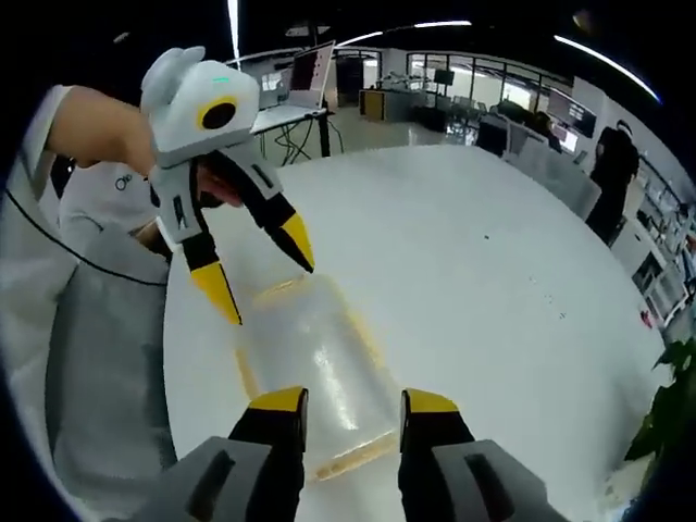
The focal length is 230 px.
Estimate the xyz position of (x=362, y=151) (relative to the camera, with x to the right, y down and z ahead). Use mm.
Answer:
(44, -413, 665)

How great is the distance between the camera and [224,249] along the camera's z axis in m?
0.376

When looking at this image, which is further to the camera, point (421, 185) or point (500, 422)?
point (421, 185)

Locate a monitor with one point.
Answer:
(310, 71)

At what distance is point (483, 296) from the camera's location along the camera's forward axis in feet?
0.985

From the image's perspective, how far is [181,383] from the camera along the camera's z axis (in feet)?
0.713

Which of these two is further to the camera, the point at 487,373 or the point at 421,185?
the point at 421,185

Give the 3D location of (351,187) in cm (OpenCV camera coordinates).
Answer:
(0.6, -20.9, 49.9)

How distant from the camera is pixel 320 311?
291 mm

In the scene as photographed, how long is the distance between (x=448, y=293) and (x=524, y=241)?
0.268 meters

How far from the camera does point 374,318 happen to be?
0.284m

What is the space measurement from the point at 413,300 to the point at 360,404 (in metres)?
0.152

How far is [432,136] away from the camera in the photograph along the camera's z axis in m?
3.529

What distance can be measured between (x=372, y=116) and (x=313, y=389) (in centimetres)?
541.6

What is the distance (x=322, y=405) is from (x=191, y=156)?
0.845ft

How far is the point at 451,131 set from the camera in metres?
4.016

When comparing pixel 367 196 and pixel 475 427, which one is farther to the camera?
pixel 367 196

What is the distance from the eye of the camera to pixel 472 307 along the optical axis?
0.289m
